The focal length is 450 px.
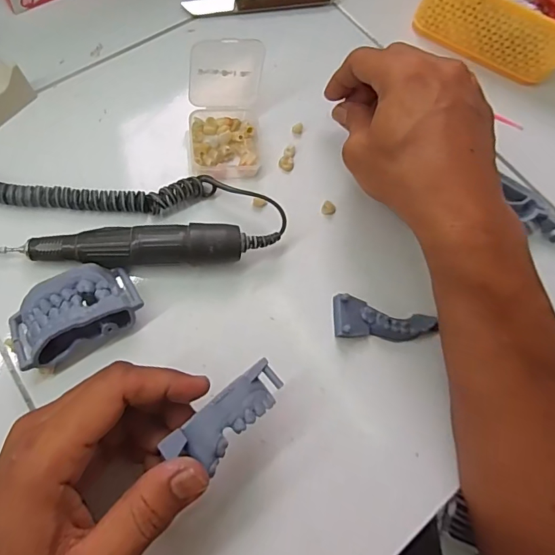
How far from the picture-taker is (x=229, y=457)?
0.299m

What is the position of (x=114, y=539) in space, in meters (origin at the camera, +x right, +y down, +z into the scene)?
(-0.074, 0.112, 0.207)

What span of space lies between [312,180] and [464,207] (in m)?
0.123

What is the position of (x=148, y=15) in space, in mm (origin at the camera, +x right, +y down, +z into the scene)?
(-118, -243, 368)

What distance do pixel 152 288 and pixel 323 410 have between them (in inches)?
5.41

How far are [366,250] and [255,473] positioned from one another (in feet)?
0.562

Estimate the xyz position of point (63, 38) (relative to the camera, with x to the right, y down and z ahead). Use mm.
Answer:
(-187, -211, 340)

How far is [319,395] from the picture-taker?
321mm

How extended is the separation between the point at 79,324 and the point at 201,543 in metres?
0.143

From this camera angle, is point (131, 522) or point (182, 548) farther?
point (182, 548)

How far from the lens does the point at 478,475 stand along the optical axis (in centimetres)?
31.2

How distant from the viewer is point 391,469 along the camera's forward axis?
0.319m

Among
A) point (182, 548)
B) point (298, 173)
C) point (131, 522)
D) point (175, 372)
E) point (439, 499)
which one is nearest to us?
point (131, 522)

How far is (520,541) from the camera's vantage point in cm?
30.2

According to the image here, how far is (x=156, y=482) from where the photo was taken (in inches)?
8.64

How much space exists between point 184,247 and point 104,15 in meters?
0.244

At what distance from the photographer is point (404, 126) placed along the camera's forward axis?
0.883 feet

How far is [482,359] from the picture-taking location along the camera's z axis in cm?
28.9

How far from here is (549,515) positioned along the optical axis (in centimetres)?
29.0

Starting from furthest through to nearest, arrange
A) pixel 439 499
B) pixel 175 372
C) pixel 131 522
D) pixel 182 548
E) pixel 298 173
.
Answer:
pixel 298 173 → pixel 439 499 → pixel 182 548 → pixel 175 372 → pixel 131 522

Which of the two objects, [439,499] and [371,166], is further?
[439,499]

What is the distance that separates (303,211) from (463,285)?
0.401 feet

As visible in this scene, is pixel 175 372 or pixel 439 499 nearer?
pixel 175 372
